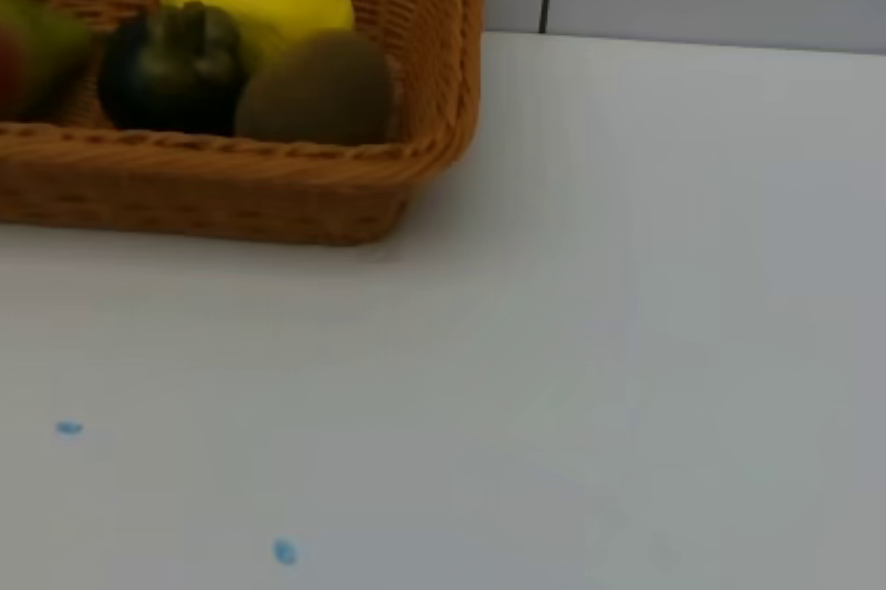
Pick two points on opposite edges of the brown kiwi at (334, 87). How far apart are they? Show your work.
True size ~ 6.8 cm
Edges: (249, 83), (393, 91)
Size in the image = sqrt((393 - 249)**2 + (91 - 83)**2) = 144 px
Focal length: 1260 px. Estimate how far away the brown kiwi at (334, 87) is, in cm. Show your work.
Distance = focal length * true size / size in the image = 1260 * 6.8 / 144 = 59.5 cm
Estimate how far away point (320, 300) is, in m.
0.567
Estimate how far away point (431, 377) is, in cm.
53.8
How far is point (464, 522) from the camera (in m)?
0.485
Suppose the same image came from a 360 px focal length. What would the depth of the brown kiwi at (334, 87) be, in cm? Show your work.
Distance = focal length * true size / size in the image = 360 * 6.8 / 144 = 17.0 cm
